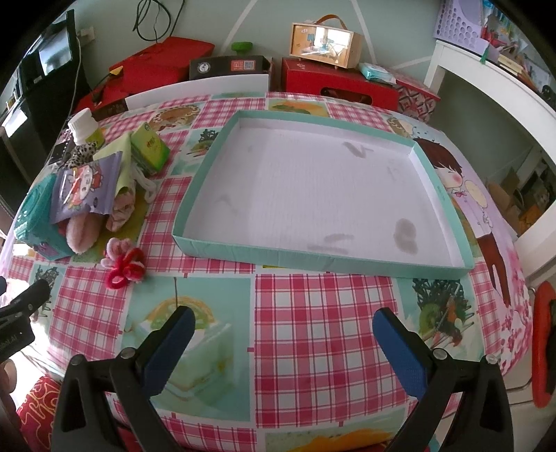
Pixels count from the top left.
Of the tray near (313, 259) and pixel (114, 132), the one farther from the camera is pixel (114, 132).
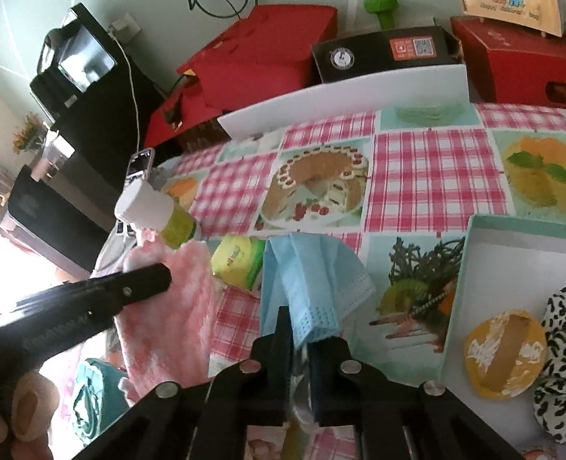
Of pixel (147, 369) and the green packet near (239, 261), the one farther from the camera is the green packet near (239, 261).
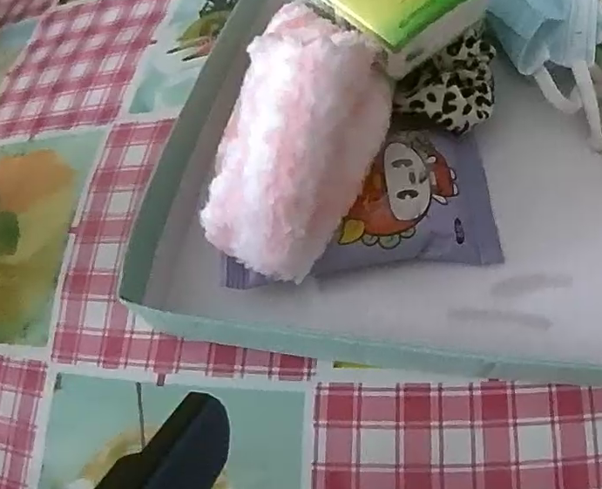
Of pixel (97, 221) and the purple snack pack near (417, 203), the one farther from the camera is pixel (97, 221).
